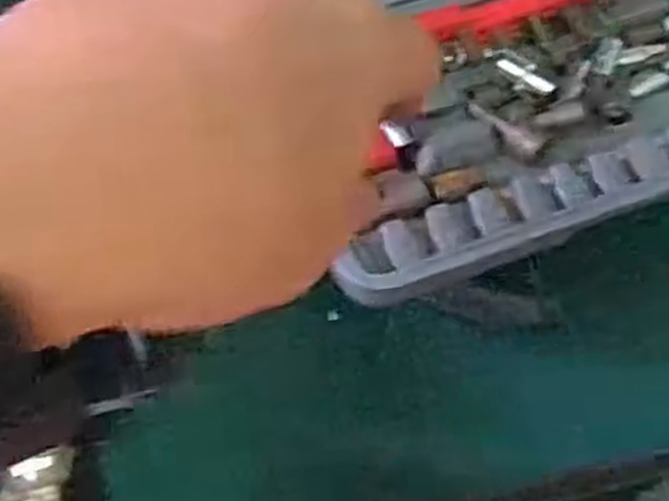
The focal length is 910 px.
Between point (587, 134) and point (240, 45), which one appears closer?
point (240, 45)

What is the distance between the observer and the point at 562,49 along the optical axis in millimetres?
416

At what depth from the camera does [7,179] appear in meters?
0.125

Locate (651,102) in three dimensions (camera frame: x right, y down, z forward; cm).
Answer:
(13.0, -6.4, 39.6)

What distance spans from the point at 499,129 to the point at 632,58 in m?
0.081

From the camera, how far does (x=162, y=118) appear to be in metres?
0.142

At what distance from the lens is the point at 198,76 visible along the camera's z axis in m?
0.147

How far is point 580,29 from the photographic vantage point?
41.7 cm

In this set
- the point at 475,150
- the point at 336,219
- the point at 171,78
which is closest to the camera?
the point at 171,78

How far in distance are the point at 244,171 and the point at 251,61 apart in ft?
0.063

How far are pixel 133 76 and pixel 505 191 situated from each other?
0.816ft

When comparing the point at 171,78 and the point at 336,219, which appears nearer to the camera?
the point at 171,78

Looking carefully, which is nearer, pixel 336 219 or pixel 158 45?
pixel 158 45

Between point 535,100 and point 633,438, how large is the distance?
176 mm

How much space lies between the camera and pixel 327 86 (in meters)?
0.166

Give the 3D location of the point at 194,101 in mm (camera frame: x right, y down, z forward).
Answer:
(-23, -25, 145)

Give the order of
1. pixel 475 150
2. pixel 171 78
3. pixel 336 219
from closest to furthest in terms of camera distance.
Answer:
pixel 171 78
pixel 336 219
pixel 475 150

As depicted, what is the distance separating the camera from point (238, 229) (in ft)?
0.508

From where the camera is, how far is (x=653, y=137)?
39.1cm

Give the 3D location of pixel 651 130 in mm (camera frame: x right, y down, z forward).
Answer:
(128, -52, 392)

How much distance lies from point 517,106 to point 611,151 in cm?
4.2

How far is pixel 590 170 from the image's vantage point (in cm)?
38.1

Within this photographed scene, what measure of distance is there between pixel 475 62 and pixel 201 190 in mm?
282
